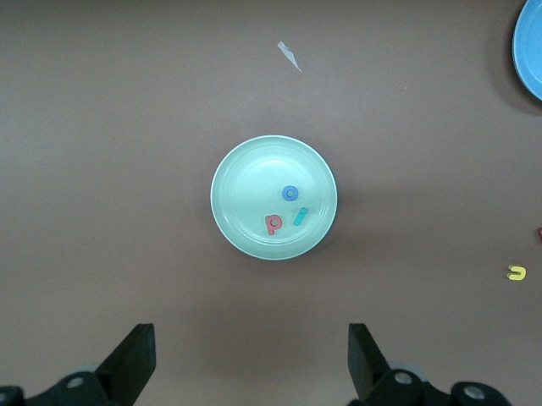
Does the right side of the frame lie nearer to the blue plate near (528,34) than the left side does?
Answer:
yes
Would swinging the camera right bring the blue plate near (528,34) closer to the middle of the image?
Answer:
yes
